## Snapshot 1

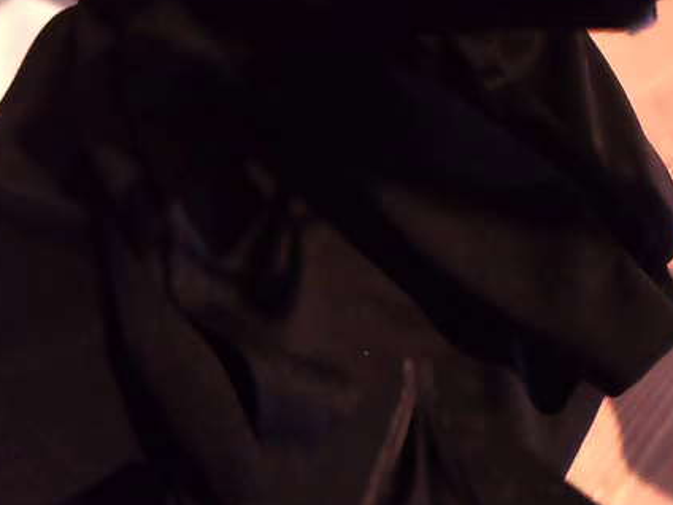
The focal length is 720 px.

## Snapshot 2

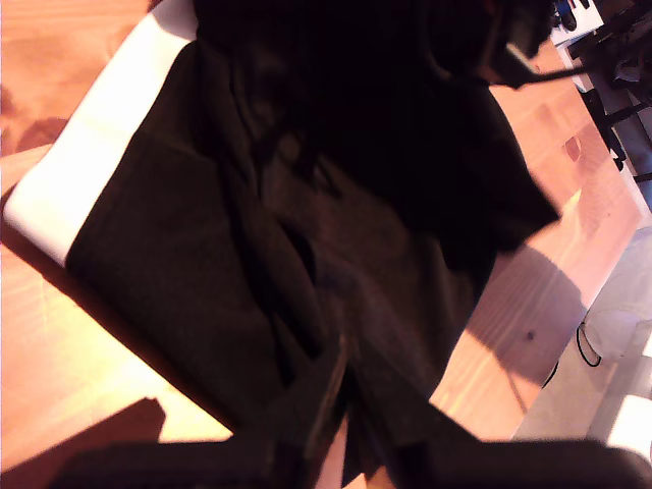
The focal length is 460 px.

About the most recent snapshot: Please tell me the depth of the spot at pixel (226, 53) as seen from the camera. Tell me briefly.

Its depth is about 9.9 inches.

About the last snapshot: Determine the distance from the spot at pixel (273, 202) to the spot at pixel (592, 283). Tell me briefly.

Roughly 13.1 inches.

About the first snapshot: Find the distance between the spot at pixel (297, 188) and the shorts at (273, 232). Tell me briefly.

Close to 0.8 inches.

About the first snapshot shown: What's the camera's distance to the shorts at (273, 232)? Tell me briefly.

Close to 9.4 inches.

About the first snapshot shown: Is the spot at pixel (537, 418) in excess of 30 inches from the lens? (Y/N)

N

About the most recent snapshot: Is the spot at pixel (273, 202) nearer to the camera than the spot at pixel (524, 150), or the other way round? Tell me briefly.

That would be the spot at pixel (273, 202).

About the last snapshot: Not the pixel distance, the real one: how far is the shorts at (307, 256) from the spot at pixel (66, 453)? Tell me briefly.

Straight line: 5.2 inches.

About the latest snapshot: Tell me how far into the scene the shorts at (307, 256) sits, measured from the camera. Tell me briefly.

That's 9.4 inches.

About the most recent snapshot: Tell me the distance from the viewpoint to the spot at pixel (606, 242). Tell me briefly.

Around 18.5 inches.

